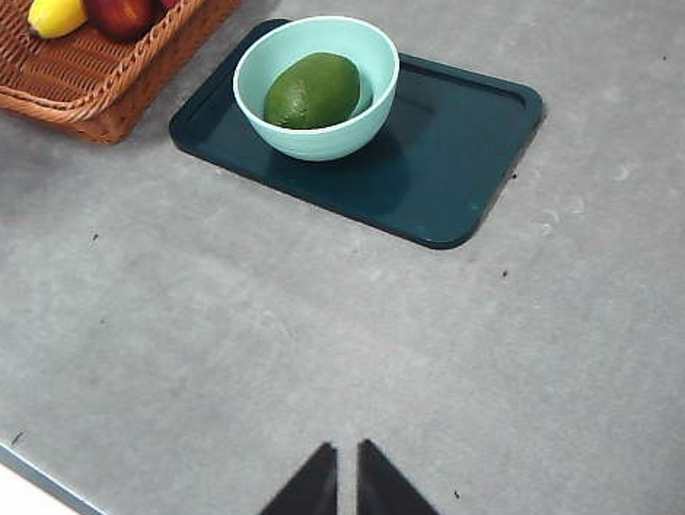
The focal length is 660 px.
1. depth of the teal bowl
19.5 inches
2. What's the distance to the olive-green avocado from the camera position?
18.2 inches
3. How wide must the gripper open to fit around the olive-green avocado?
2.6 inches
